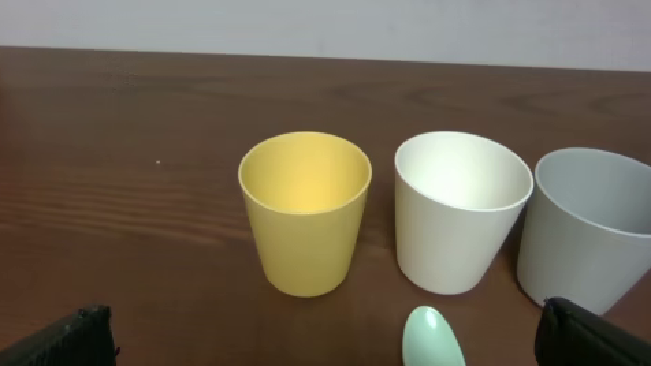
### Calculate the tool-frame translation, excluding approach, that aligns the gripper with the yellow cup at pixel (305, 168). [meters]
left: 0.01; down: 0.06

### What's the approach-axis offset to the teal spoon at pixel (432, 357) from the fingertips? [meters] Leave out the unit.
0.10

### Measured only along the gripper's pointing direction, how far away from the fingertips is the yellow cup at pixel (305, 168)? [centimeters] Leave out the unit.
19

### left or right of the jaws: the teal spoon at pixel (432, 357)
right

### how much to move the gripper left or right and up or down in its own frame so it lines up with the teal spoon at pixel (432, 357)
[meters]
right: 0.06; down: 0.13

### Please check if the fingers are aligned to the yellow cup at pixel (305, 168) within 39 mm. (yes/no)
No

